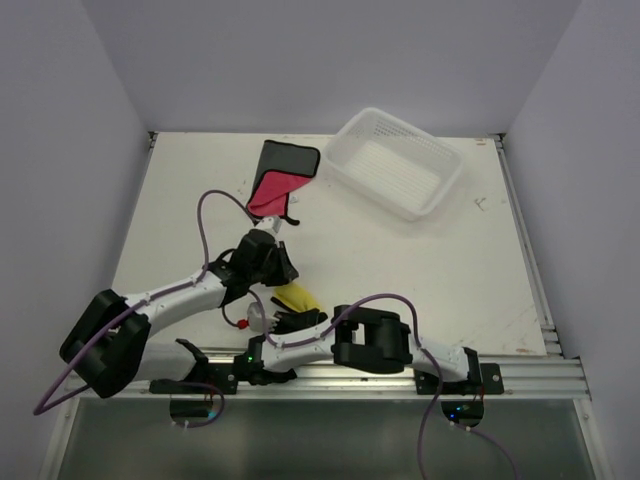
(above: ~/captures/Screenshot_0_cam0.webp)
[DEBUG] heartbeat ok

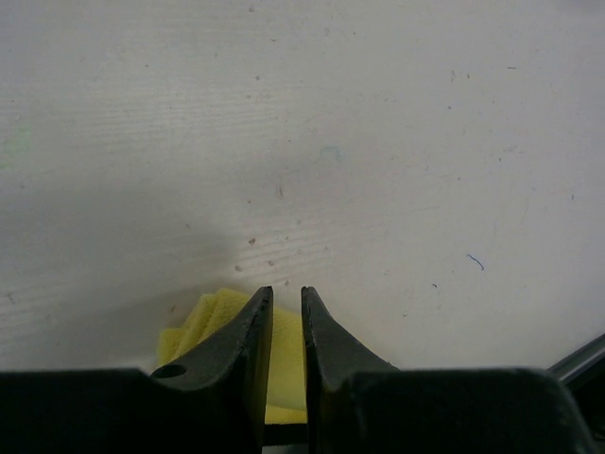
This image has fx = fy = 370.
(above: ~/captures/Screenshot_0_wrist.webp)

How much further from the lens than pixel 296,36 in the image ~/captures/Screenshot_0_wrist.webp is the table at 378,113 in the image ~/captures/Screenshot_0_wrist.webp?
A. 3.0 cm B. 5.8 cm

A

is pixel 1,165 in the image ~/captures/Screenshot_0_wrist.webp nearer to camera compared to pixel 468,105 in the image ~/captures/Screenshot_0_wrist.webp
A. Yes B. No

A

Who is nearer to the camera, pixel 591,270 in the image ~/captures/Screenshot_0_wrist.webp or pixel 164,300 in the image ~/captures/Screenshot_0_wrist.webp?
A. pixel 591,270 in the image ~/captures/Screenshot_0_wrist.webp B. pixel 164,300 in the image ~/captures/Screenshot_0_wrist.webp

B

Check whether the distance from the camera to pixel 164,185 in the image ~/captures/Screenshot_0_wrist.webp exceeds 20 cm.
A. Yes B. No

B

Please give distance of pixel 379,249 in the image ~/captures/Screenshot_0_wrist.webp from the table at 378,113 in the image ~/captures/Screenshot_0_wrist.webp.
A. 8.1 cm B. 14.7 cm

A

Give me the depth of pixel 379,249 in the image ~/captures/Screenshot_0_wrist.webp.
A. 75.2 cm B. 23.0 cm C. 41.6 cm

B

